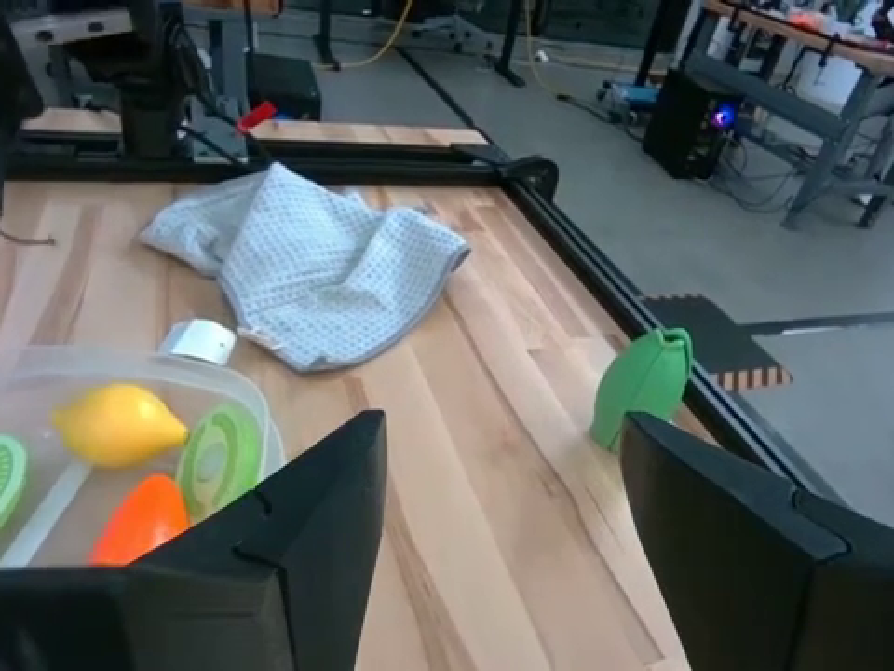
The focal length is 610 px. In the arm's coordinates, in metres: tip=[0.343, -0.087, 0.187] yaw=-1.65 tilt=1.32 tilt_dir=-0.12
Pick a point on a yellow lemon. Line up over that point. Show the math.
Yellow lemon: pixel (120, 427)
Spot straight below the gripper: below the image
Offset right in the image ≈ -0.156 m
Offset up in the image ≈ 0.139 m
Image right, in the arm's axes = (cos(yaw), sin(yaw)) = (cos(-1.65), sin(-1.65)) = (-0.079, -0.997)
Image up, in the arm's axes = (-sin(yaw), cos(yaw)) = (0.997, -0.079)
Move = offset right × image right + offset up × image up = -0.156 × (-0.079, -0.997) + 0.139 × (0.997, -0.079) = (0.151, 0.145) m
Target = tip + move = (0.343, -0.087) + (0.151, 0.145) = (0.494, 0.058) m
Length of the move = √(0.151² + 0.145²) = 0.209 m
Lined up before moving (within 0.02 m)? 0.209 ≥ 0.02, so no
